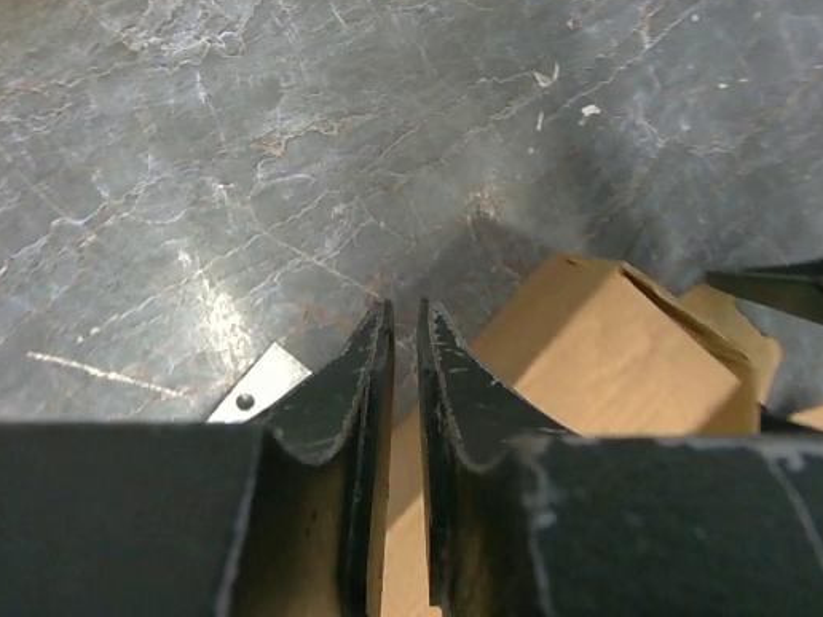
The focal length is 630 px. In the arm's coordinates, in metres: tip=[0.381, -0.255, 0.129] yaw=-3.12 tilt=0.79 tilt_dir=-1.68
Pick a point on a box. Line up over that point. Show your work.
Box: pixel (619, 356)
Spot straight below the gripper: (369, 257)
Offset right in the image ≈ 0.069 m
Offset up in the image ≈ -0.020 m
Image right, in the arm's axes = (cos(yaw), sin(yaw)) = (cos(-3.12), sin(-3.12)) = (-1.000, -0.022)
Image up, in the arm's axes = (-sin(yaw), cos(yaw)) = (0.022, -1.000)
Move = offset right × image right + offset up × image up = 0.069 × (-1.000, -0.022) + (-0.020) × (0.022, -1.000) = (-0.069, 0.018) m
Target = tip + move = (0.381, -0.255) + (-0.069, 0.018) = (0.312, -0.237) m
Length of the move = √((-0.069)² + 0.018²) = 0.071 m
Lined up to begin with (within 0.02 m)? 0.071 ≥ 0.02, so no
